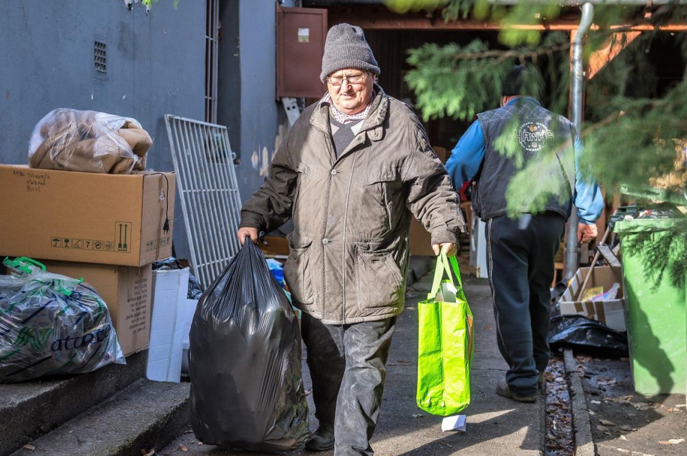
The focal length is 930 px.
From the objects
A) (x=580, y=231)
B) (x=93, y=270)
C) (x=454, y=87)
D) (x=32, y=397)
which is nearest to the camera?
(x=454, y=87)

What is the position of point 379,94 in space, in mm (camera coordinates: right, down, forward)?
(160, -591, 4093)

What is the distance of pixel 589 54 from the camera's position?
2156 mm

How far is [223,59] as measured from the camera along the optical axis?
29.2 feet

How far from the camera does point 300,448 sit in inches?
161

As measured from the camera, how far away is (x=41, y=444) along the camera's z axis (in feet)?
12.4

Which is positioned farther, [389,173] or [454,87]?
[389,173]

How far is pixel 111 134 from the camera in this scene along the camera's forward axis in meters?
4.50

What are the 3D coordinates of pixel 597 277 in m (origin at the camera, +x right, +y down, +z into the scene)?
(2.14, 0.42, 7.80)

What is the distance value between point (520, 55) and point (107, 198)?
2643 mm

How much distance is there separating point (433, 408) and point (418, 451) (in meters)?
0.62

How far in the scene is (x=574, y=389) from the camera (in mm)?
5821

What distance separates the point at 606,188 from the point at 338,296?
5.67 feet

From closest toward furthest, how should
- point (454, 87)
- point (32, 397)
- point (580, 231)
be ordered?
point (454, 87), point (32, 397), point (580, 231)

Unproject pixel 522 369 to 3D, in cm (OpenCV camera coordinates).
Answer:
(101, 80, 525)

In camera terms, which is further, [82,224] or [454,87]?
[82,224]

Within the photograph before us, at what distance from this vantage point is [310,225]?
3903mm

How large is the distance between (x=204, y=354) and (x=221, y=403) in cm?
22

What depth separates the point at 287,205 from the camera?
163 inches

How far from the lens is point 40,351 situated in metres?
3.84

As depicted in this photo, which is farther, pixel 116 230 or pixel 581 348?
pixel 581 348

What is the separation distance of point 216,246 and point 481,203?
10.1 ft

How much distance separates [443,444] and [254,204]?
58.2 inches
